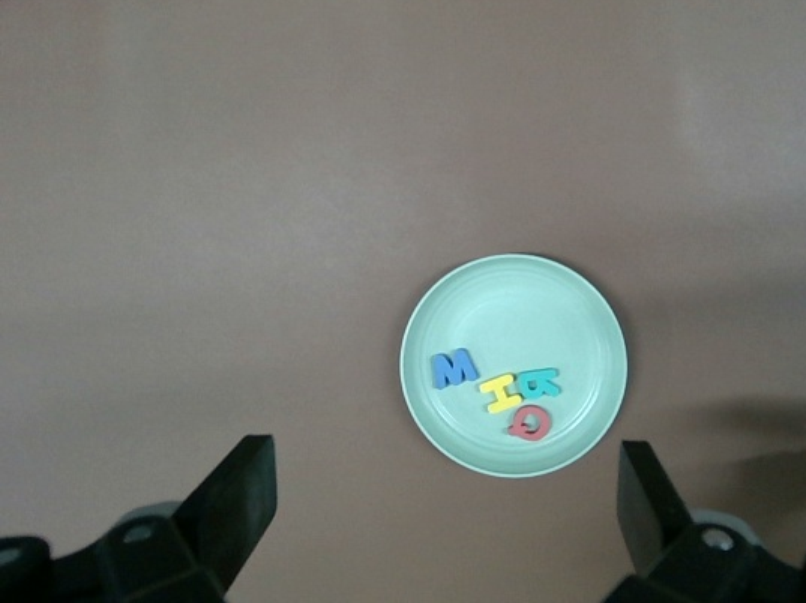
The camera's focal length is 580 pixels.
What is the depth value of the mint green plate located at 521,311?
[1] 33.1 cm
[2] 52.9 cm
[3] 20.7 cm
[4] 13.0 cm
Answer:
[2] 52.9 cm
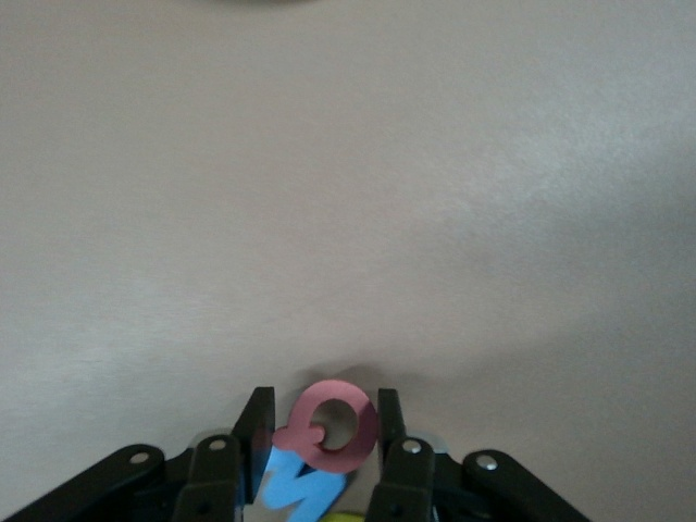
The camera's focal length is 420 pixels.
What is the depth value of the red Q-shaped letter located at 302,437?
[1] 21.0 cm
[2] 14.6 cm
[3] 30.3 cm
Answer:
[2] 14.6 cm
